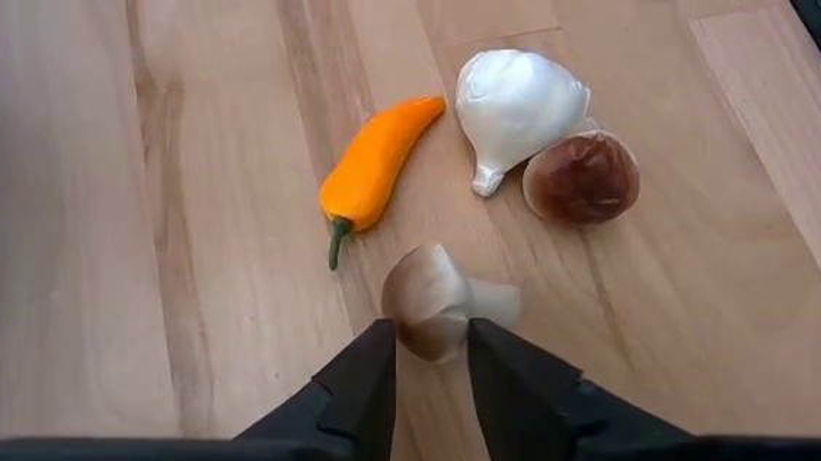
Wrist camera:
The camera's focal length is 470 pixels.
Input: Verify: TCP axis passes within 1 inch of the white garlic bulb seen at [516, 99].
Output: no
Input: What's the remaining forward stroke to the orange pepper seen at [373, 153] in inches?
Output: 1.4 inches
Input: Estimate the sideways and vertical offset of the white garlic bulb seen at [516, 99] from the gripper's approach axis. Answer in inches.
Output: 0.8 inches right, 2.1 inches up
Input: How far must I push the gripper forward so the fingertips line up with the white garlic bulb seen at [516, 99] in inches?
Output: 1.1 inches
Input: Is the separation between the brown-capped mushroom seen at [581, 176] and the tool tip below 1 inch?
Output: no
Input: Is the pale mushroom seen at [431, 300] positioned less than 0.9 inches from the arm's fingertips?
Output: yes
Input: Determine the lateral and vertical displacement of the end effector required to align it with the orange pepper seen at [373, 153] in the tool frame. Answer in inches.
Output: 0.6 inches left, 1.6 inches up
